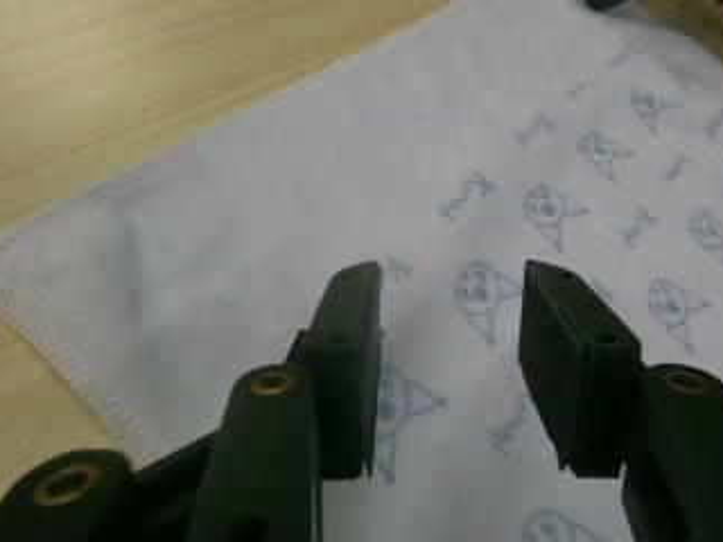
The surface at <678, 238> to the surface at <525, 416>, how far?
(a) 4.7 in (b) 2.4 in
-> a
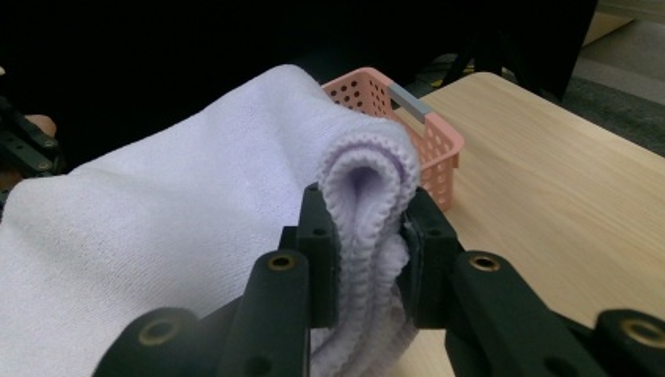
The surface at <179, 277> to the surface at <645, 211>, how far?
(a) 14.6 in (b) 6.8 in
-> a
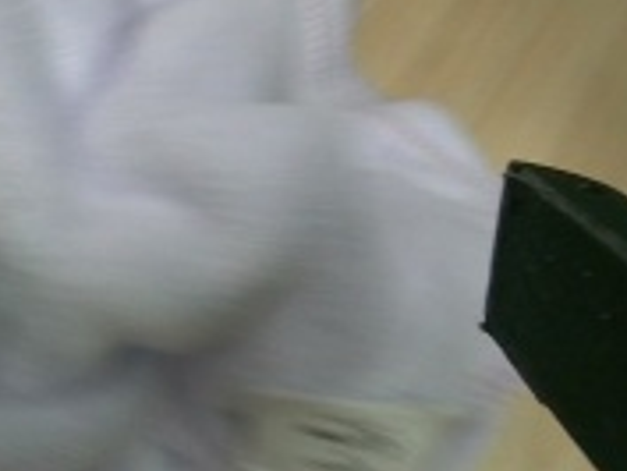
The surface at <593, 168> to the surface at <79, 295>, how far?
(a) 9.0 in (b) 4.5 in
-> a
